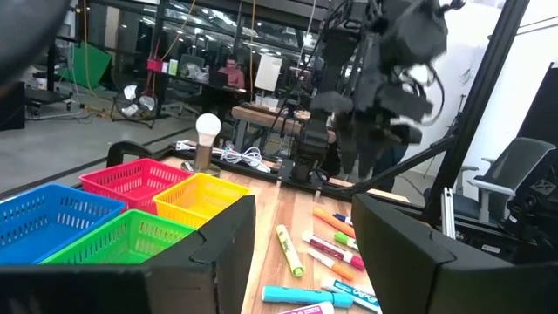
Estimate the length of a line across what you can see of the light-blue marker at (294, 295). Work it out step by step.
True span ≈ 12.3 cm
Edges: (262, 293), (353, 300)
Apparent span = √((353 − 262)² + (300 − 293)²) = 91 px
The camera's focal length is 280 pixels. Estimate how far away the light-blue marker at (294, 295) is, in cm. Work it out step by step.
Depth = focal length × true span / apparent span = 280 × 12.3 / 91 = 37.8 cm
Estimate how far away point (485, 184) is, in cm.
177.3
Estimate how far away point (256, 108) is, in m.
2.238
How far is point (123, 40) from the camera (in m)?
4.405
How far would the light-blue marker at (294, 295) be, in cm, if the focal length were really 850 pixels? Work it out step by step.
Depth = focal length × true span / apparent span = 850 × 12.3 / 91 = 114.9 cm
